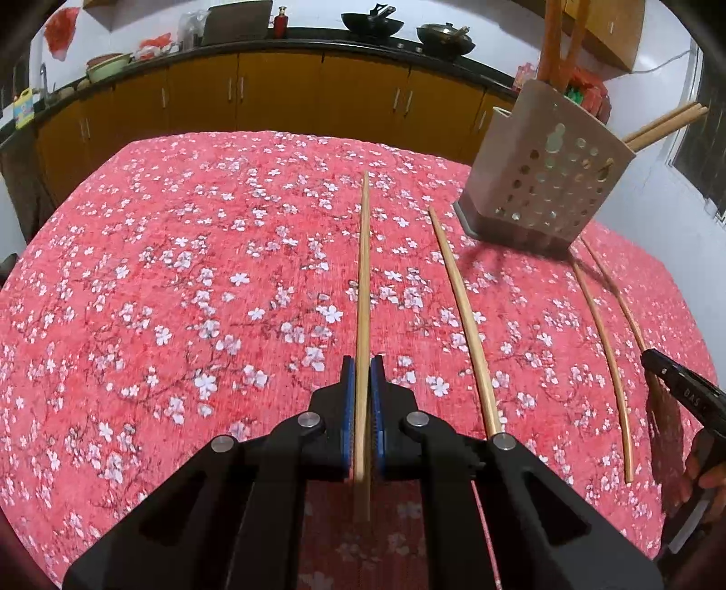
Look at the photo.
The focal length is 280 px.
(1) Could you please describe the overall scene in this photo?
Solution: A black gripper is positioned over a chopstick on a table with a red and white floral covering, and more chopsticks lie nearby. A perforated holder with sticks in it stands on the right, with another black gripper tool and a hand near the right edge. Behind the table is a kitchen counter with brown cabinets and dark pans.
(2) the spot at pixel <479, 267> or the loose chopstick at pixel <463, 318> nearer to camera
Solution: It looks like the loose chopstick at pixel <463, 318> is nearer.
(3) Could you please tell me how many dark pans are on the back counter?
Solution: There are two dark pans on the back counter.
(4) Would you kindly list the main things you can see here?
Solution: Chopsticks, perforated holder, floral tablecloth, black grippers, pans, cabinets, red-capped bottle
